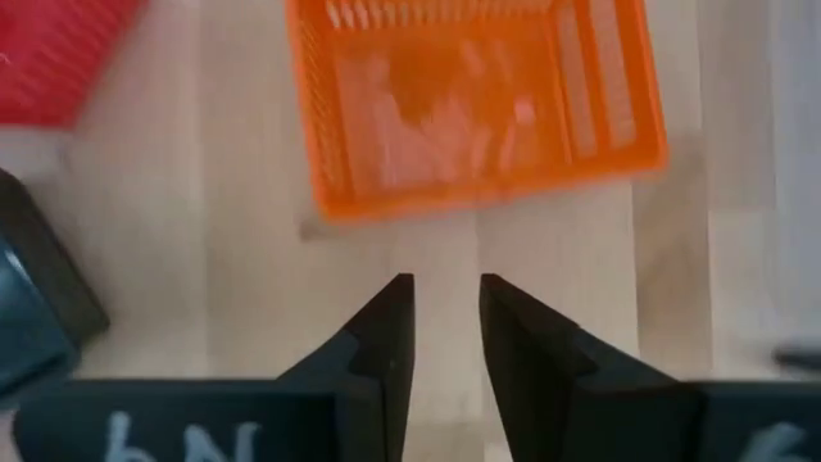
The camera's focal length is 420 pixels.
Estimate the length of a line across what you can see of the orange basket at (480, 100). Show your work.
Real size: about 14.9 cm
Edges: (303, 114), (652, 62)
Size in pixels = sqrt((652 - 303)^2 + (114 - 62)^2) = 353 px
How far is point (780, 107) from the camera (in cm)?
24.7
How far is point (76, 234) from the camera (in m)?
0.197
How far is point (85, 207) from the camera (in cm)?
19.7
